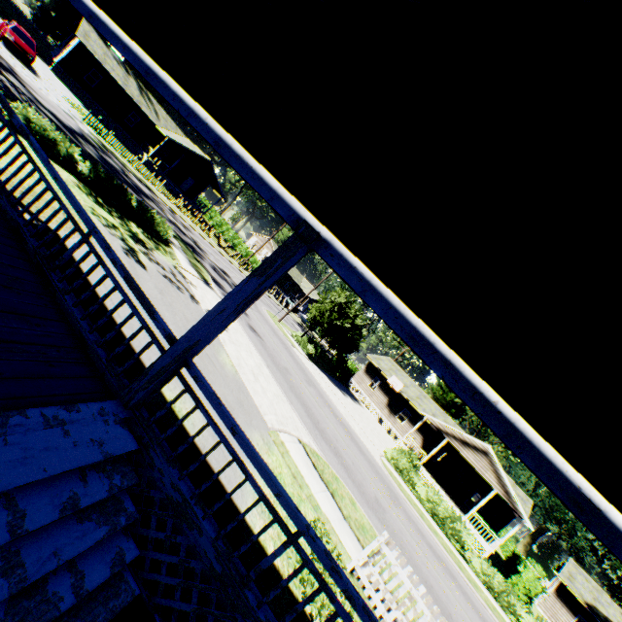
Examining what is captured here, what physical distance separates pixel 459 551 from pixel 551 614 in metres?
20.6

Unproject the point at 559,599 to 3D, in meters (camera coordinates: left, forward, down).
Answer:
(-23.24, 29.11, 26.97)

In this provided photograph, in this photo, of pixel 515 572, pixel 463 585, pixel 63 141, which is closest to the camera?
pixel 63 141

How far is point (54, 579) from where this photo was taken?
2666mm

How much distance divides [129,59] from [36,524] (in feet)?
22.0

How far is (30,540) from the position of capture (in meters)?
2.56

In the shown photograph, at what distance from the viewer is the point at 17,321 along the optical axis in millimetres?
3682

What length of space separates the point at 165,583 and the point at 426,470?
30.9 m

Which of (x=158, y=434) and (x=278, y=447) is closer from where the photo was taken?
(x=158, y=434)

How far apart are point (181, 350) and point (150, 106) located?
4882 centimetres

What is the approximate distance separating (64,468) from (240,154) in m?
4.21

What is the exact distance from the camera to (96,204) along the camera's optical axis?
12.4m

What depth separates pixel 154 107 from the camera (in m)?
41.0

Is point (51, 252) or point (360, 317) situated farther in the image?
point (360, 317)

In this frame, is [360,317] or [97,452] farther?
[360,317]

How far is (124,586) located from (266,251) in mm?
62522

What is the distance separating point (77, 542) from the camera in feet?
9.22

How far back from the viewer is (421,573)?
36.9ft

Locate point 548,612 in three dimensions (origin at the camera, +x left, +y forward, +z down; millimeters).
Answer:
(-22158, 29000, 28139)

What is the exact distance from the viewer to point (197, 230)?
32.2 metres

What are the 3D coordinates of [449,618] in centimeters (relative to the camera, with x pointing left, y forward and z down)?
(-458, 1029, 1018)

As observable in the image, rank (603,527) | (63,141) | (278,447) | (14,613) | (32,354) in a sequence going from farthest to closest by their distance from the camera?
(63,141) > (278,447) > (32,354) > (603,527) > (14,613)

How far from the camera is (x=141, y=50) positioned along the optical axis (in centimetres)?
531
